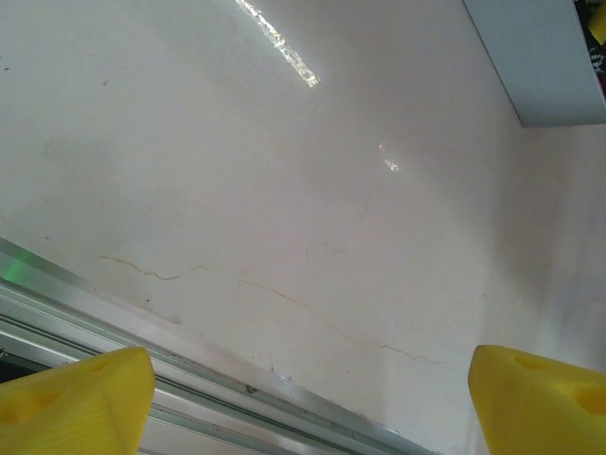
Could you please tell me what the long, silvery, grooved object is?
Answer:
A metal rail or profile
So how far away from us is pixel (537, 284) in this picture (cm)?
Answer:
44.6
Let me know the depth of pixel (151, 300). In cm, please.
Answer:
22.9
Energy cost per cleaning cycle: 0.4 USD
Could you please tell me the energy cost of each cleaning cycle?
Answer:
The energy cost is 0.4 USD per cleaning cycle.
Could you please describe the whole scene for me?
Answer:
The view shows a pale, glossy surface with thin brownish lines, small specks and bright reflections. A silvery grooved metal strip runs across the lower left, and part of a grey-white box-like object is in the upper right. Two yellow gripper fingers show at the lower corners.
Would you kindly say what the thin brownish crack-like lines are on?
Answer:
The thin brownish lines are on the pale, glossy surface.
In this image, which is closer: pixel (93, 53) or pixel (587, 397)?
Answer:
pixel (587, 397)
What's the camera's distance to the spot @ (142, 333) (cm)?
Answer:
23.0
